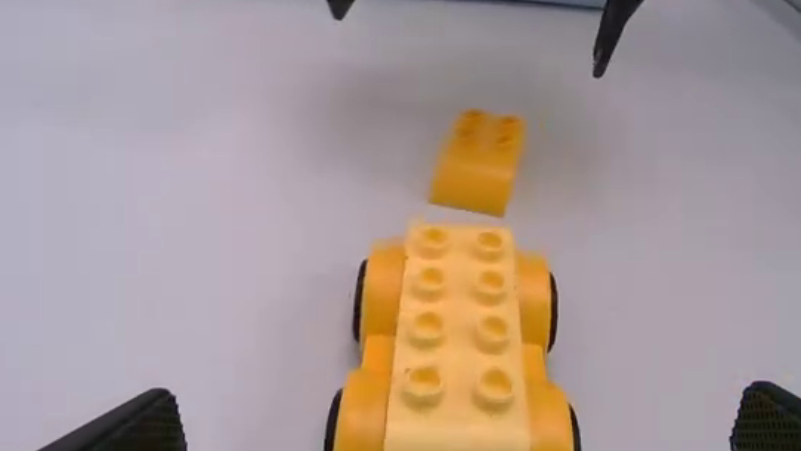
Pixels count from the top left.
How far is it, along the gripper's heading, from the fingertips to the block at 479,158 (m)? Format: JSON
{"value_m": 0.159}
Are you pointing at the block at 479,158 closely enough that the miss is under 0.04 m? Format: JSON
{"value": true}
